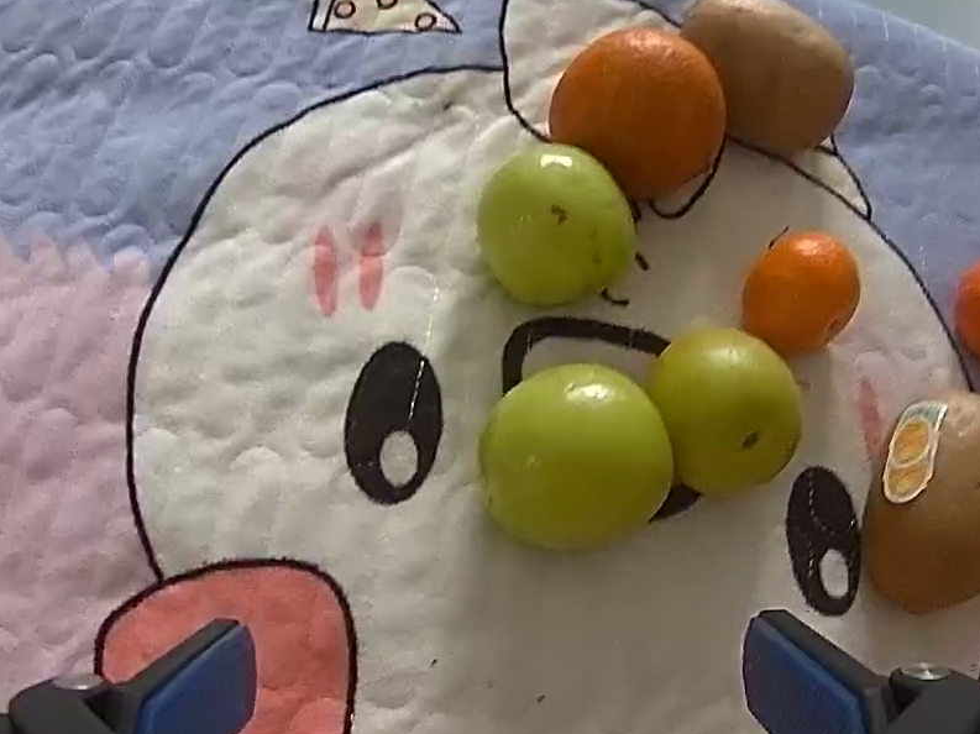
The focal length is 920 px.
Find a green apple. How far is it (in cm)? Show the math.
Location: (723, 387)
Endpoints: (703, 329), (756, 484)
Size in the image = sqrt((756 - 703)^2 + (484 - 329)^2) = 164 px
Real size: about 4.5 cm
Distance from the camera = focal length * real size / size in the image = 920 * 4.5 / 164 = 25.2 cm
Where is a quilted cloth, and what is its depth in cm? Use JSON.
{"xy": [77, 320], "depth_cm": 25.5}
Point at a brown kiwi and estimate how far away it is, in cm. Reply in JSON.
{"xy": [936, 549], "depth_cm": 23.8}
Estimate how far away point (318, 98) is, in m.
0.301
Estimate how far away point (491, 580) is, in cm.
24.9
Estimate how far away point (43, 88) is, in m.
0.288
